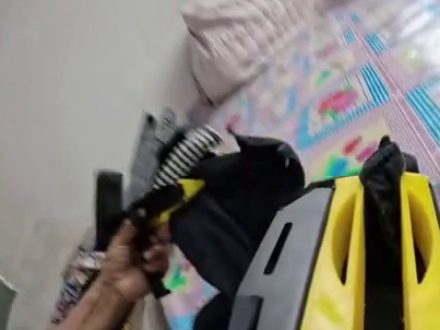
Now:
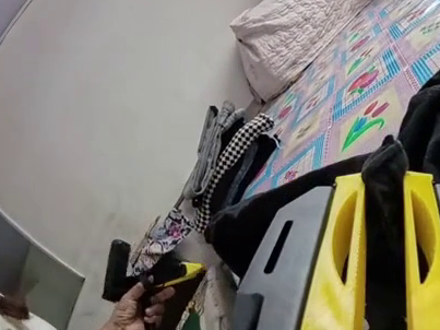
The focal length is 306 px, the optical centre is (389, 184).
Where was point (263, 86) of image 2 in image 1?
[211, 85]
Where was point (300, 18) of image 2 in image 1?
[260, 12]
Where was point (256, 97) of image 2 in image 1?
[202, 96]
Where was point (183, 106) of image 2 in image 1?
[122, 101]
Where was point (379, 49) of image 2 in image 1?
[355, 63]
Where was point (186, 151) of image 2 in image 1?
[122, 152]
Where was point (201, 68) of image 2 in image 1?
[145, 59]
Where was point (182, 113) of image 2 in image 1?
[121, 108]
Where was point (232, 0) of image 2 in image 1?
out of view
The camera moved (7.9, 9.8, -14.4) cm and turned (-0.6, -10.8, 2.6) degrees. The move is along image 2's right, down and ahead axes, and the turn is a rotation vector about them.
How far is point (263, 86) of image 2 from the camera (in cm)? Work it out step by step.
In image 1: (211, 85)
Lens distortion: too large to triangulate
Estimated depth: about 204.1 cm
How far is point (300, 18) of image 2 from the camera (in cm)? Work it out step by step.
In image 1: (260, 12)
Lens distortion: too large to triangulate
Estimated depth: about 185.6 cm
